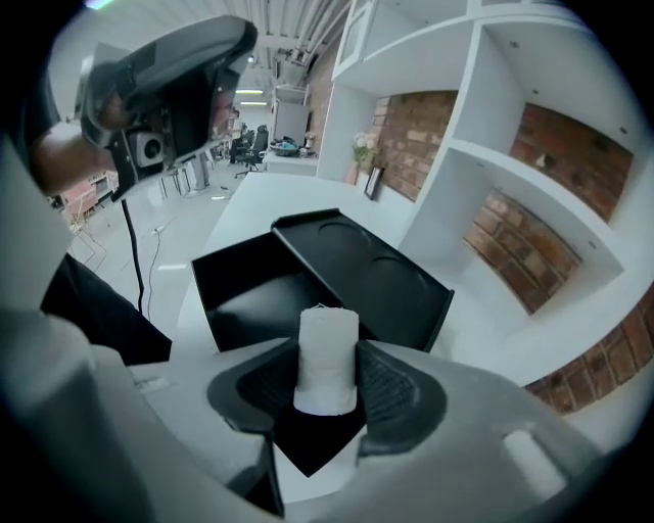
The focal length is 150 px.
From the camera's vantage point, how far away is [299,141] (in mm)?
2095

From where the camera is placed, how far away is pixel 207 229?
175.6 cm

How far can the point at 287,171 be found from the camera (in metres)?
1.194

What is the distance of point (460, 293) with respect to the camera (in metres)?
0.287

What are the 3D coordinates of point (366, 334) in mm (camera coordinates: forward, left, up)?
(142, -37, -72)

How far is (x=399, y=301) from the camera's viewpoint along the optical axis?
17.1cm

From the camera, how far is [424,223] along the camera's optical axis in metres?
0.262

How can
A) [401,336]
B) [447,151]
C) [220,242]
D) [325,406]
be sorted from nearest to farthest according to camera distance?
[325,406] < [401,336] < [447,151] < [220,242]

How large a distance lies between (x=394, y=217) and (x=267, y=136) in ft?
12.011

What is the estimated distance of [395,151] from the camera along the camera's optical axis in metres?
0.628

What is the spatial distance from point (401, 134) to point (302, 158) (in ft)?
3.581

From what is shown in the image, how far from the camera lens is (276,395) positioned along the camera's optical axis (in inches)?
2.92

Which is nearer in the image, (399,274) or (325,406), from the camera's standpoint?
(325,406)

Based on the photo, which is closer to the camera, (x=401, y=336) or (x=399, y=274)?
(x=401, y=336)

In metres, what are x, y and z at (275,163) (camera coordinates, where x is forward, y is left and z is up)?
(1.142, 0.450, 0.821)

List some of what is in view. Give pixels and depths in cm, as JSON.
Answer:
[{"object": "open black box", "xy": [240, 291], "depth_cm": 20.9}, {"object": "small white cylinder", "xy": [328, 337], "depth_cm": 9.8}]

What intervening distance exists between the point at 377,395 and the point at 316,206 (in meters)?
0.507

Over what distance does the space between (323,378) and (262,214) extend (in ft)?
1.375
